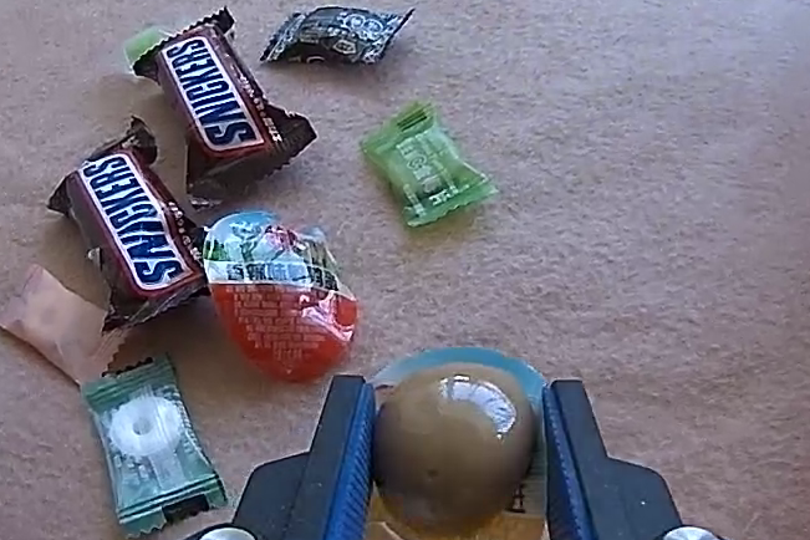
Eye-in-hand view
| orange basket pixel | can't see any orange basket |
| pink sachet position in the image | (52, 321) |
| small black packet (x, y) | (336, 32) |
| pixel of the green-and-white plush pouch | can't see any green-and-white plush pouch |
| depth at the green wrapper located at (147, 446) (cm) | 16.6 |
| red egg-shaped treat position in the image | (283, 297) |
